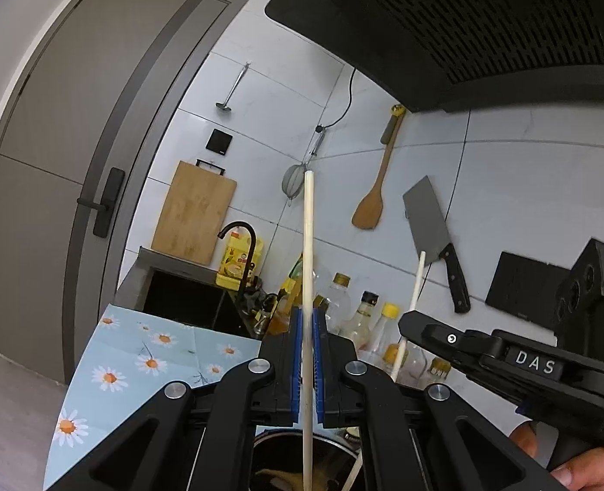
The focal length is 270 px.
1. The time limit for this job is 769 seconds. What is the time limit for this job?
The time limit is 769 seconds.
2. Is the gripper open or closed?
The gripper is nearly closed, with its jaws pinched around a thin pale stick.
3. Who's farther from the camera here, the cleaver @ [433, 228] or point [529, 162]?
cleaver @ [433, 228]
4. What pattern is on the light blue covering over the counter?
It has a print of white daisies with yellow-orange centres.
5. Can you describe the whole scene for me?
This is a kitchen seen at a tilt, with a grey door on the left, a sink with a black faucet and a group of bottles near a tiled wall. A wooden spatula, a cleaver and a strainer hang on the wall below a dark range hood. In front, a black gripper holds a pale stick upright above a dark round pot or pan.
